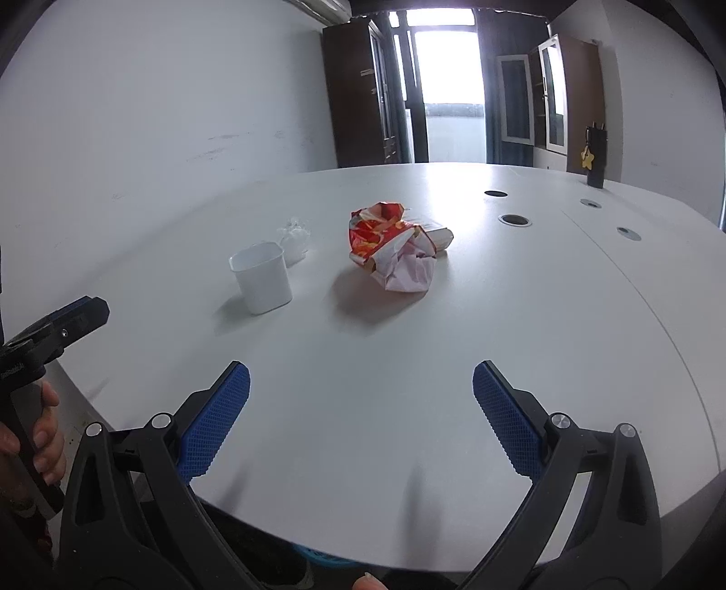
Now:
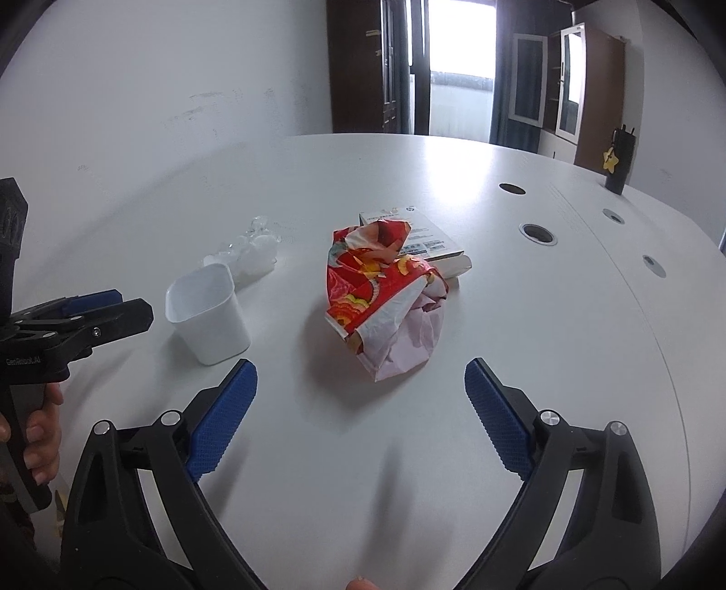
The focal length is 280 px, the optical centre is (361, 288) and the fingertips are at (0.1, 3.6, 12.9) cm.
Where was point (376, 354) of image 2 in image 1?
[384, 267]
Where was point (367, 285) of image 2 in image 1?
[376, 236]
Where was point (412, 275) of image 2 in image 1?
[404, 228]
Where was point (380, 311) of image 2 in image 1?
[385, 245]
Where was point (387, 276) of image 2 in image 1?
[388, 230]
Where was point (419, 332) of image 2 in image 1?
[415, 271]
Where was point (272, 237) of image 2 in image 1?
[304, 230]
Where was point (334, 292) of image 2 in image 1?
[354, 243]
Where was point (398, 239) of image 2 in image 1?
[395, 215]
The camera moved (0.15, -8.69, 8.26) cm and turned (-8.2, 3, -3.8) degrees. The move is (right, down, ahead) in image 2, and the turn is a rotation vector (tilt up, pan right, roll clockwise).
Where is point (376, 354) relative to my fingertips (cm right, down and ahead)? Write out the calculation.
In image 1: (384, 267)
Lens distortion: small
Without the rotation = (384, 267) rotated by (8.2, -3, 3.8) degrees = (372, 227)
Shift in y = 227 − 354 = -127 px
Pixels from centre = 227 − 288 = -61 px
Depth = (focal length × move down − pixels from centre × move ahead) ÷ shift = (280 × (-8.69) − (-61) × 8.26) ÷ (-127) = (-2433.2 − (-503.86)) ÷ (-127) = -1929.34 ÷ (-127) = 15.2 cm
Right of the camera = (x − centre x) × depth ÷ focal length = (376 − 361) × 15.2 ÷ 280 = 0.8 cm
Down from the camera = (y − centre y) × depth ÷ focal length = (354 − 288) × 15.2 ÷ 280 = 3.6 cm
From the fingertips = (right, down, depth) − fingertips = (0.8, 3.6, 15.2) − (0.1, 3.6, 12.9) = (0.7, 0.0, 2.3) cm
Is that point where the fingertips would close? no
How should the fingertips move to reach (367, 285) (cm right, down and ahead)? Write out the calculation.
In image 1: (376, 236)
Lens distortion: small
Without the rotation = (376, 236) rotated by (8.2, -3, 3.8) degrees = (366, 194)
Shift in y = 194 − 285 = -91 px
Pixels from centre = 194 − 288 = -94 px
Depth = (focal length × move down − pixels from centre × move ahead) ÷ shift = (280 × (-8.69) − (-94) × 8.26) ÷ (-91) = (-2433.2 − (-776.44)) ÷ (-91) = -1656.76 ÷ (-91) = 18.2 cm
Right of the camera = (x − centre x) × depth ÷ focal length = (367 − 361) × 18.2 ÷ 280 = 0.4 cm
Down from the camera = (y − centre y) × depth ÷ focal length = (285 − 288) × 18.2 ÷ 280 = -0.2 cm
From the fingertips = (right, down, depth) − fingertips = (0.4, -0.2, 18.2) − (0.1, 3.6, 12.9) = (0.3, -3.8, 5.3) cm
Is that point where the fingertips would close? no
